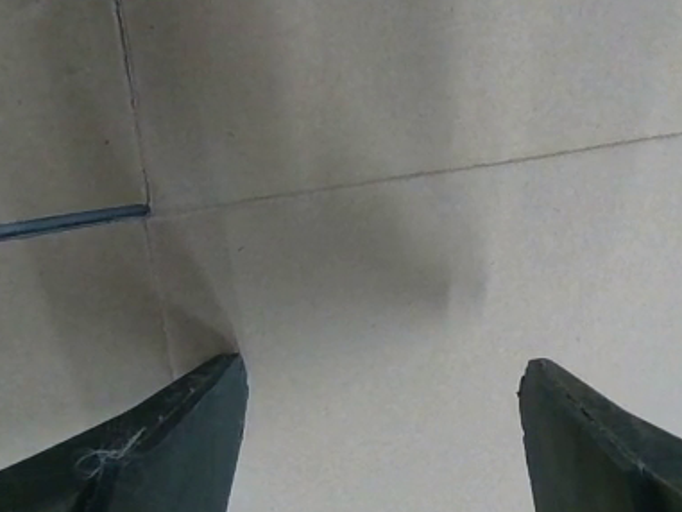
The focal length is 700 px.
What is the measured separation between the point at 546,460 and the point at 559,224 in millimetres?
61

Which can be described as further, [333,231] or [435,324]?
[435,324]

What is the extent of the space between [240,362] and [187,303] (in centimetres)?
1.8

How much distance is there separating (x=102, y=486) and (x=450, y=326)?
0.10 meters

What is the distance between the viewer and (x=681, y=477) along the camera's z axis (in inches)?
3.08

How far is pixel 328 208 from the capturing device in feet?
0.45

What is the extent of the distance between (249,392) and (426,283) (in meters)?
0.05

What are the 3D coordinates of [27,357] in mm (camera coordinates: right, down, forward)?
(-58, 19, 131)

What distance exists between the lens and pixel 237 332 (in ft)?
0.47

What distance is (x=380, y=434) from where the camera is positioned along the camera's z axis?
6.97 inches

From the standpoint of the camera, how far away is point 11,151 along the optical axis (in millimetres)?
112

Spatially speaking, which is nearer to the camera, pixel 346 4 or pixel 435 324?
pixel 346 4

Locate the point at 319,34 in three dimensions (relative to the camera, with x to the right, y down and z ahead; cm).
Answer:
(-0.3, -3.7, 11.8)

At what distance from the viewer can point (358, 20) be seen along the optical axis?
4.68 inches

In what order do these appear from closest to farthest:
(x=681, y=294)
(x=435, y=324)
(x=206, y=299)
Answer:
(x=206, y=299) < (x=435, y=324) < (x=681, y=294)

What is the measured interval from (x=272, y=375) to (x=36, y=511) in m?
0.09

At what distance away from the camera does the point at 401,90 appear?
0.421ft

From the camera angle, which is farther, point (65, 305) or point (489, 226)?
point (489, 226)

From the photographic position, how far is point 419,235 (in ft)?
0.48

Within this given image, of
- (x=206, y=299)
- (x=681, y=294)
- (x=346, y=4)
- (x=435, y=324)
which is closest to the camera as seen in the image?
(x=346, y=4)

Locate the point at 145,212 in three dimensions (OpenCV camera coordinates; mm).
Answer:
(-34, -8, 124)

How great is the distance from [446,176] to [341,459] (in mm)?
79

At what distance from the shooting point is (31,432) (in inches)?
5.53
